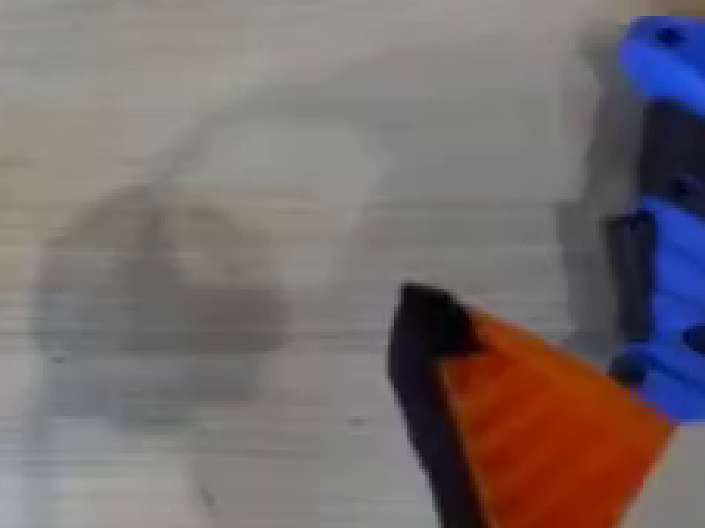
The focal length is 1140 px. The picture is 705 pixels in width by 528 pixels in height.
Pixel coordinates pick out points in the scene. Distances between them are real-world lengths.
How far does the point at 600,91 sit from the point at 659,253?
2.21 inches

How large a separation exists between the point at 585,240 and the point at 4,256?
175 mm

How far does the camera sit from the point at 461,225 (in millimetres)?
352

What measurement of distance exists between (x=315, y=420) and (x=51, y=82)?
0.132m

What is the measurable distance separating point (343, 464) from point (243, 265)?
0.068 metres

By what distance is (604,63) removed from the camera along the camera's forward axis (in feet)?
1.160

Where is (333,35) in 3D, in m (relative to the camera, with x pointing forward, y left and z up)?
(0.346, 0.006, 0.069)

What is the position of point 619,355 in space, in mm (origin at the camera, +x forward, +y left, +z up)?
(332, -71, -25)

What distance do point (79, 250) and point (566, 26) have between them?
160 millimetres

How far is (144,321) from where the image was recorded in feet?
1.134

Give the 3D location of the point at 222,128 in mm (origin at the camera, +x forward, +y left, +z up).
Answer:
(345, 40, 41)

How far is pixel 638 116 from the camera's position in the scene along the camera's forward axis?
1.165 ft

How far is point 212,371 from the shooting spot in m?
0.348

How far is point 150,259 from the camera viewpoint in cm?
34.5

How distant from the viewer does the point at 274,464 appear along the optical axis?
13.83 inches

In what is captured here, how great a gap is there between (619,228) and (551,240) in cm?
2.5

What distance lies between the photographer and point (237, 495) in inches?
13.81

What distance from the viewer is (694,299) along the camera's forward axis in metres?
0.322
